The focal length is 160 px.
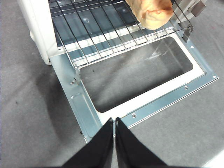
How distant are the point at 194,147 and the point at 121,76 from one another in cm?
19.8

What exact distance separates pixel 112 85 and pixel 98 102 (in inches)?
1.83

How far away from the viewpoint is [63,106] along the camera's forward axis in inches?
11.27

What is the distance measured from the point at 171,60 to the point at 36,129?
1.030ft

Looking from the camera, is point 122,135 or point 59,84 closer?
point 122,135

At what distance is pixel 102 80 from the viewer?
32.2 centimetres

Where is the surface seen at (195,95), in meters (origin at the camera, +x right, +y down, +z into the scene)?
(0.177, 0.025, 0.352)

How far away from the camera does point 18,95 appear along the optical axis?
0.913 ft

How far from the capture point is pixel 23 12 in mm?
190

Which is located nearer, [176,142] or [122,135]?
[122,135]

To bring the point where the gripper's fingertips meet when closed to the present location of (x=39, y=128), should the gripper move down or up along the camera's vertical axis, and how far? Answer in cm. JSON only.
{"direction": "down", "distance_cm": 4.6}

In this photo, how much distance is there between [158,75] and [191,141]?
0.484ft

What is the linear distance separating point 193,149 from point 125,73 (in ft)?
0.65

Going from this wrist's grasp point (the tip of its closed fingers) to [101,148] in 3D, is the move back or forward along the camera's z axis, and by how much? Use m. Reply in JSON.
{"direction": "back", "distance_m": 0.055}

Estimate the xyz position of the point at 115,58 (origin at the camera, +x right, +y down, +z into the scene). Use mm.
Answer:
(2, -56, 348)

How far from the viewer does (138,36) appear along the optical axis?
338 mm

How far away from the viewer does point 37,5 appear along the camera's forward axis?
0.17 meters

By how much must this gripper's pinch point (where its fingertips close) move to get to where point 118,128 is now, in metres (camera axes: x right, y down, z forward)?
(0.002, 0.001, -0.035)

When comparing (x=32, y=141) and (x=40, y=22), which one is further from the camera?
(x=32, y=141)

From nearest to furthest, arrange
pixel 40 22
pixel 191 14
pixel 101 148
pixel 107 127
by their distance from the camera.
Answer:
pixel 101 148 → pixel 107 127 → pixel 40 22 → pixel 191 14

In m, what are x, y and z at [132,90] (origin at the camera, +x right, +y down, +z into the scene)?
(0.037, 0.013, 0.325)

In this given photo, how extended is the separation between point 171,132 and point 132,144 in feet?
0.84

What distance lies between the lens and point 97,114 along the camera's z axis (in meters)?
0.25

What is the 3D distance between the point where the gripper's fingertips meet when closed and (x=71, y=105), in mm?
131

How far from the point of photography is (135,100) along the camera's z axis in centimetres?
27.0

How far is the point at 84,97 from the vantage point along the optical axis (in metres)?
0.25

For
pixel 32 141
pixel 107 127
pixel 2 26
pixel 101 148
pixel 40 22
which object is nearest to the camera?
pixel 101 148
